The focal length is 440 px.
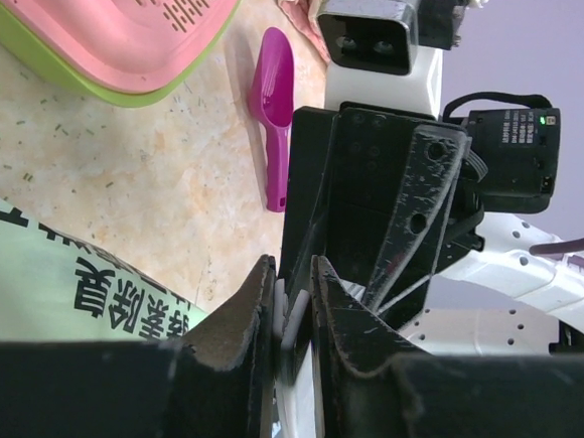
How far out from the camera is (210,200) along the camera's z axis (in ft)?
1.659

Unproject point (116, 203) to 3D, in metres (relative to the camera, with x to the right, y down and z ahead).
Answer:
(-0.163, -0.014, 0.404)

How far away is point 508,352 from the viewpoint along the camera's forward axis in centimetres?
46.2

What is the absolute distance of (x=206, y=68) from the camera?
1.645 feet

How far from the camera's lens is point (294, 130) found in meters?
0.214

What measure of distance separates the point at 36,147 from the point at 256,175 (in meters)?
0.277

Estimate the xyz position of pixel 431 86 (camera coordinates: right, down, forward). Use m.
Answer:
(0.067, -0.064, 0.206)

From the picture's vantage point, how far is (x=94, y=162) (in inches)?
15.14

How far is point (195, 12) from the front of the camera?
349 mm

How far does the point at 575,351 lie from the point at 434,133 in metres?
0.361

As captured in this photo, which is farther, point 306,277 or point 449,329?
point 449,329

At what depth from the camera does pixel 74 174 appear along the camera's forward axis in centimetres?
36.9

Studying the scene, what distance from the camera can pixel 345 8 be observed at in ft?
0.593

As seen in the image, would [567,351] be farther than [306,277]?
Yes

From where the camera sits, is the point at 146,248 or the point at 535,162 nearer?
the point at 535,162

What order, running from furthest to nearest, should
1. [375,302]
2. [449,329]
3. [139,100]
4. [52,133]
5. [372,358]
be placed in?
[449,329] → [52,133] → [139,100] → [375,302] → [372,358]

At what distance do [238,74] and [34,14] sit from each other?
1.016ft

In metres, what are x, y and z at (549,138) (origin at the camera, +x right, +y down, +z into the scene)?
(0.152, -0.048, 0.253)

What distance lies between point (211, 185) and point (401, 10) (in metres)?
0.363

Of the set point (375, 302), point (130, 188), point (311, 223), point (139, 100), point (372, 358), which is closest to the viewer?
point (372, 358)

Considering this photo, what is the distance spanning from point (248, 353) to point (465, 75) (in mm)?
777

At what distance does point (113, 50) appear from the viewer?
28.6 cm

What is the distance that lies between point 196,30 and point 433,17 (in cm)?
22.9
